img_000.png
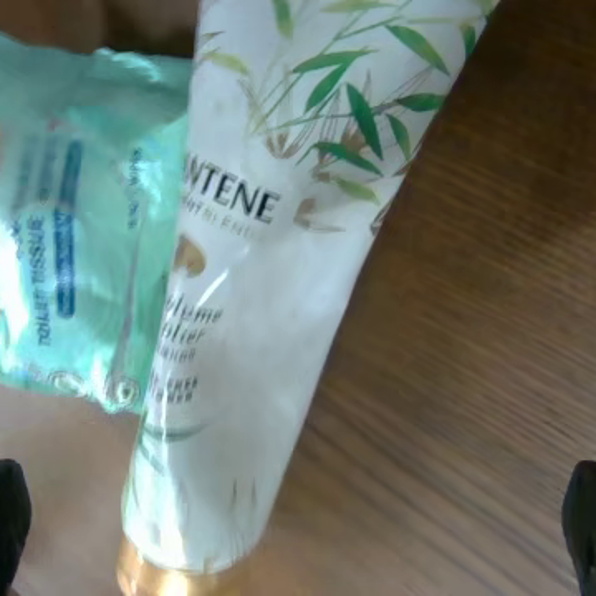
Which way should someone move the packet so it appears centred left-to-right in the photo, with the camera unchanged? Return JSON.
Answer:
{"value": "right"}
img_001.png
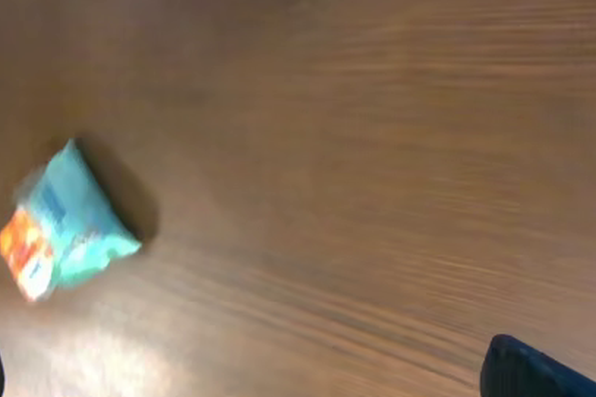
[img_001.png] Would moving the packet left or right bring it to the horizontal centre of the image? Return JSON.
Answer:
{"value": "right"}
